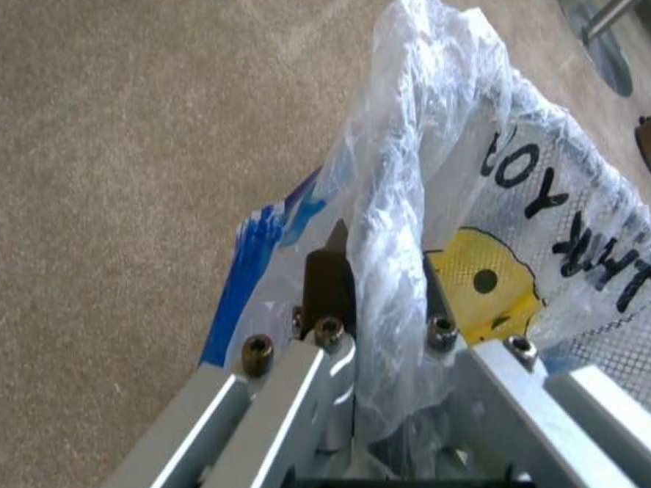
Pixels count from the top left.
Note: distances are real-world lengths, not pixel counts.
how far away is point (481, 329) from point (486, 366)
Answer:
0.183 meters
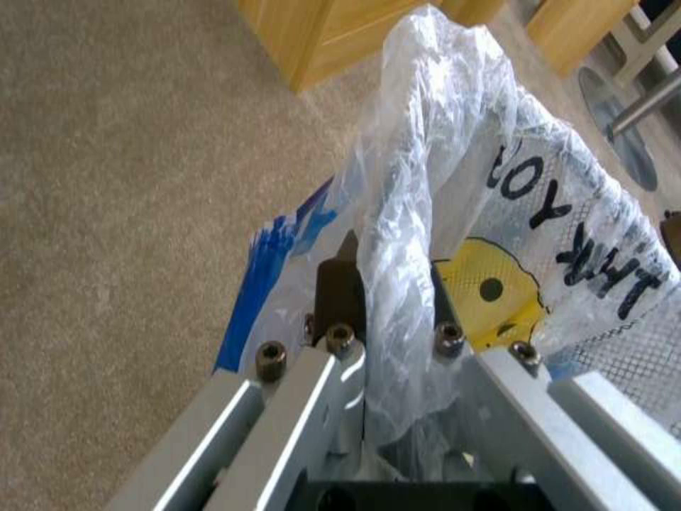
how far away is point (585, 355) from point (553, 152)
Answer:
0.107 meters
